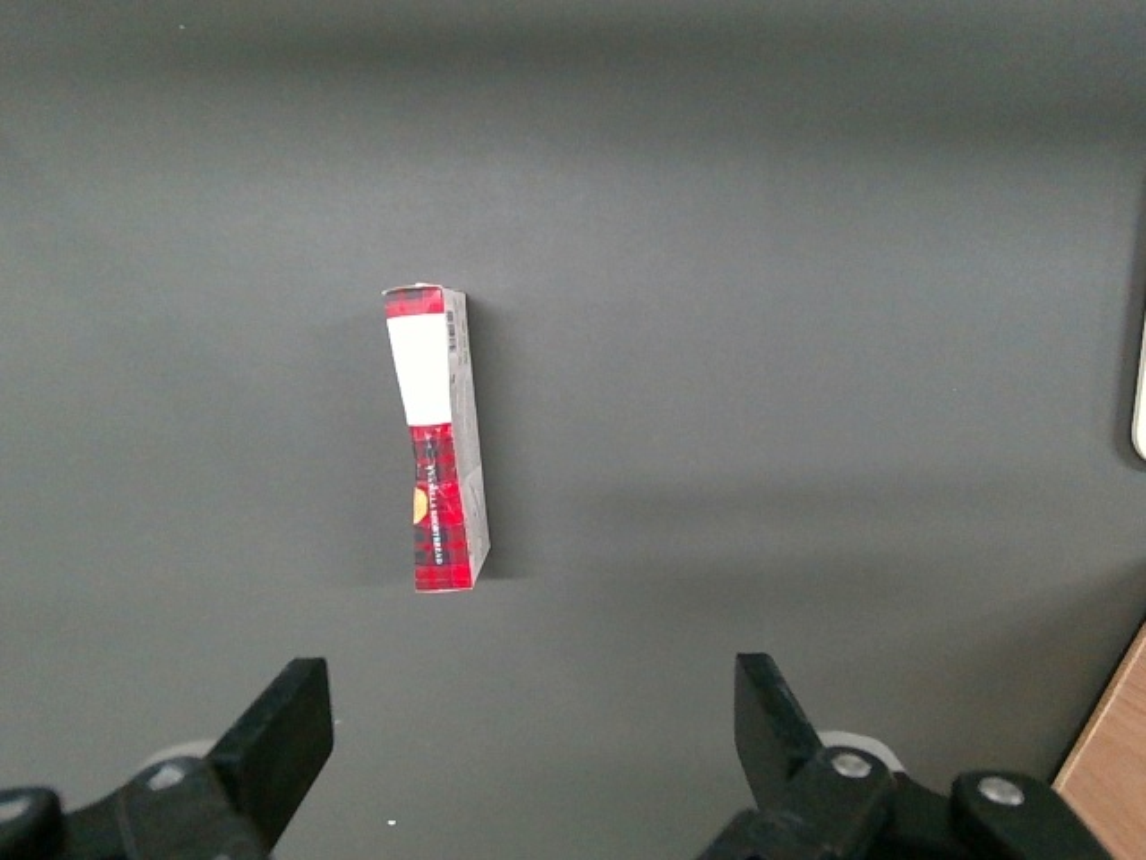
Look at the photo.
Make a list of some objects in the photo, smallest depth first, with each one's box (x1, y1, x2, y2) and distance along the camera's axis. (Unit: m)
- red and white box: [383, 283, 491, 591], 0.437 m
- white plastic object: [818, 731, 906, 772], 0.611 m
- white plastic object: [136, 738, 218, 772], 0.624 m

